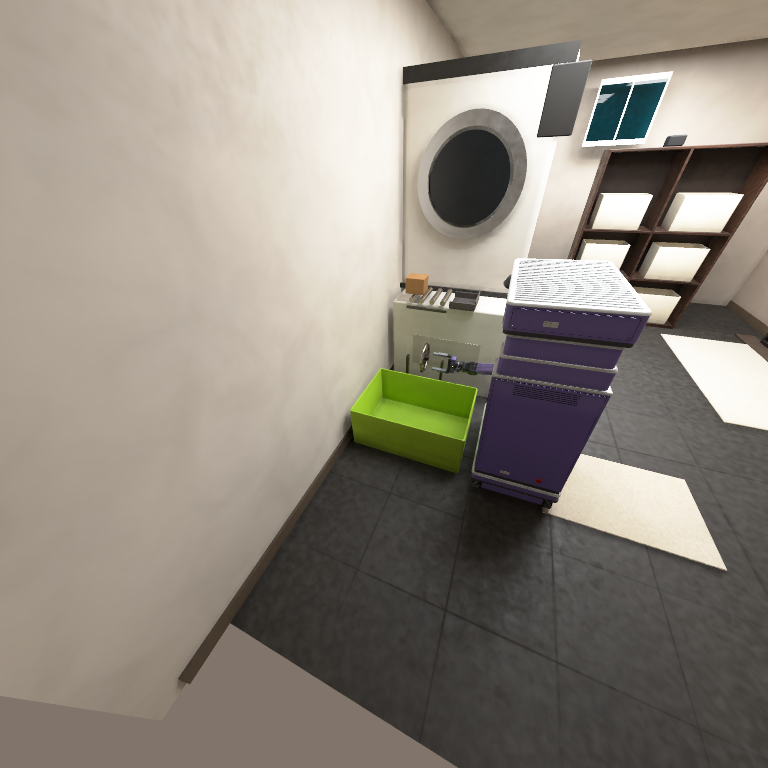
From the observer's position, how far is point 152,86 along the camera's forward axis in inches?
28.60

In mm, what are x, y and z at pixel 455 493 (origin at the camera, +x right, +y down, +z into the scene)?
(487, 746, 1948)

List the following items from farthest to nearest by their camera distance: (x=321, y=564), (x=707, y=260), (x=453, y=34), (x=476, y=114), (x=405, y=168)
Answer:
(x=707, y=260), (x=453, y=34), (x=405, y=168), (x=476, y=114), (x=321, y=564)

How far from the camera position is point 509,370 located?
1.366m

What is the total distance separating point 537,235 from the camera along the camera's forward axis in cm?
457.1

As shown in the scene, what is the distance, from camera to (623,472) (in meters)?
2.015

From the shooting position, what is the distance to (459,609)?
144.2 cm

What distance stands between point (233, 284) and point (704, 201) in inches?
180.98

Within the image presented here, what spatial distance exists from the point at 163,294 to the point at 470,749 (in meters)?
1.956

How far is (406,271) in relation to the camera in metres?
2.663

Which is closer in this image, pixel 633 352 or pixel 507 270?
pixel 507 270

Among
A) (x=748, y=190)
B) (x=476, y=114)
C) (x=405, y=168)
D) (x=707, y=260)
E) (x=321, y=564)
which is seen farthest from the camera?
(x=707, y=260)

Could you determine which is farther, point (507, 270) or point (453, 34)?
point (453, 34)

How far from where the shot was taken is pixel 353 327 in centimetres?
203.2

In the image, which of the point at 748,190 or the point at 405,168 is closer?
the point at 405,168

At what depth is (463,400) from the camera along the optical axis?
2.401 metres

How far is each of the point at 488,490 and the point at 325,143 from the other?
2.206 m

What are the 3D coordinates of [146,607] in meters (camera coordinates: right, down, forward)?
(-0.840, 0.790, 1.011)

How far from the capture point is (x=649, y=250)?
3529mm

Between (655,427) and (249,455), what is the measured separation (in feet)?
10.013

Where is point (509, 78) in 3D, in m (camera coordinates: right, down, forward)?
(0.763, -1.857, 1.738)

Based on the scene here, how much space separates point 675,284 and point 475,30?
3646 mm

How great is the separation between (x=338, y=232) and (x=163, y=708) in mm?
2327
